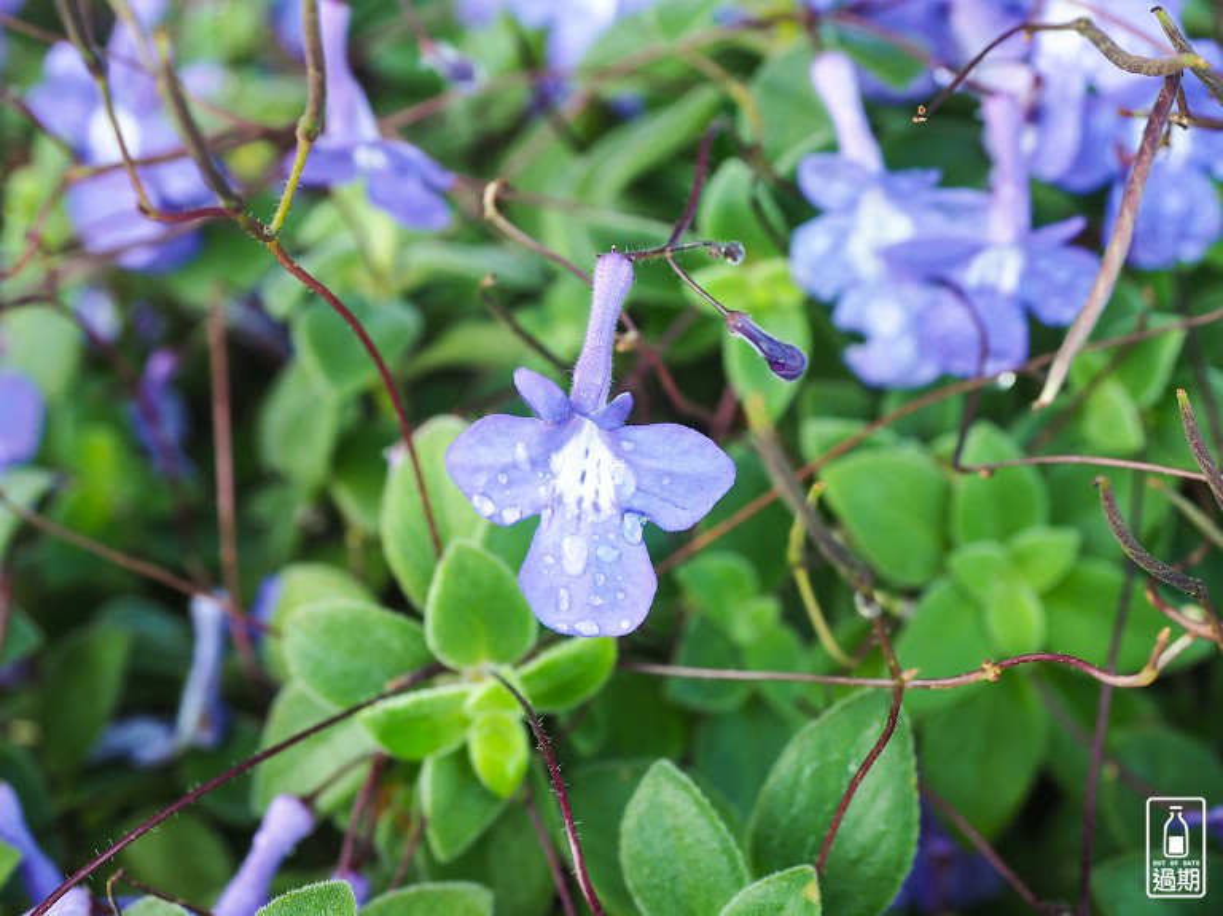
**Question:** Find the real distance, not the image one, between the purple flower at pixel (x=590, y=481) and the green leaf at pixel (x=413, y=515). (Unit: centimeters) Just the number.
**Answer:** 4.3

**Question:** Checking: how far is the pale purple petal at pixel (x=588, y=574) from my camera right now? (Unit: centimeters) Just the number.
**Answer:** 18.2

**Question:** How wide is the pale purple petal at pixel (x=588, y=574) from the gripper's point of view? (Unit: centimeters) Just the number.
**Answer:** 1.3

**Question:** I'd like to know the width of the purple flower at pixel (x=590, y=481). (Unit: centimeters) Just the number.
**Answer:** 2.8

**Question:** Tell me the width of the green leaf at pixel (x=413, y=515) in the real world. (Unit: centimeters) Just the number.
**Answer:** 1.3

